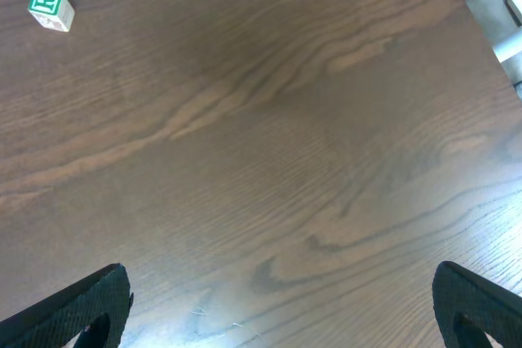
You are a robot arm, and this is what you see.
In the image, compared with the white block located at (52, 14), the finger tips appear lower.
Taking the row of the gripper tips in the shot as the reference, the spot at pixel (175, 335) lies below it.
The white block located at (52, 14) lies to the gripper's left.
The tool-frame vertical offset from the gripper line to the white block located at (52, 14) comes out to 3.4 inches up.
